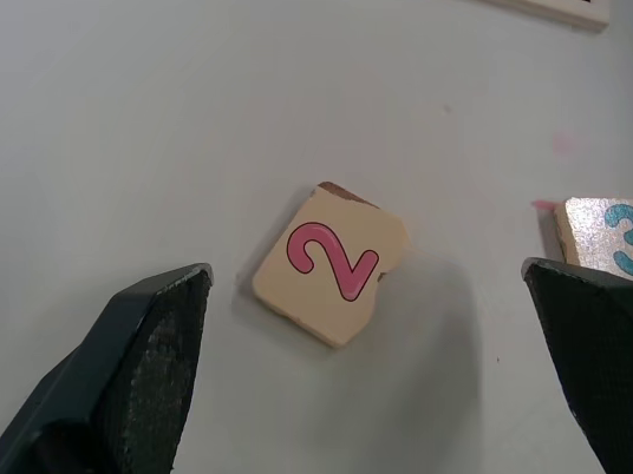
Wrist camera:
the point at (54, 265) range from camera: 10 centimeters
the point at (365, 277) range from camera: 11 centimeters
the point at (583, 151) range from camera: 13 centimeters
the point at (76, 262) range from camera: 10 centimeters
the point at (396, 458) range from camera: 10 centimeters
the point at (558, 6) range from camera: 16 centimeters
